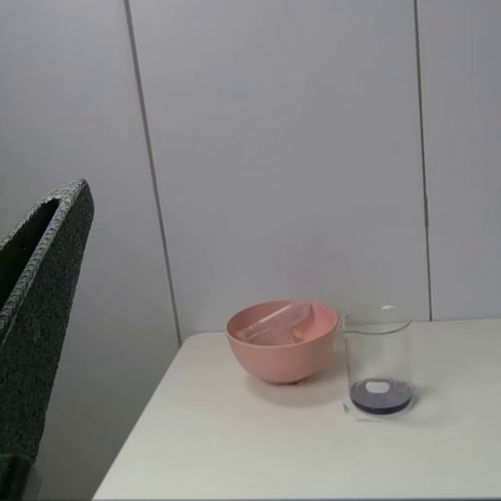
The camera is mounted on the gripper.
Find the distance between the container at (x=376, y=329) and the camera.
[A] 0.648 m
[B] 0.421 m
A
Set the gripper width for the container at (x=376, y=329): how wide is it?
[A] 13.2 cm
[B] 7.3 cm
B
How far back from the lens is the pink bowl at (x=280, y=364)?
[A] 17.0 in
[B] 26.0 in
B
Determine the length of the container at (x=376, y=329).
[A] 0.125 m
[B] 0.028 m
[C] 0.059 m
A
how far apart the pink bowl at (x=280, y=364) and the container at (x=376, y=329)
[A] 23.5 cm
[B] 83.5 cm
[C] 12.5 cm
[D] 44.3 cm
C
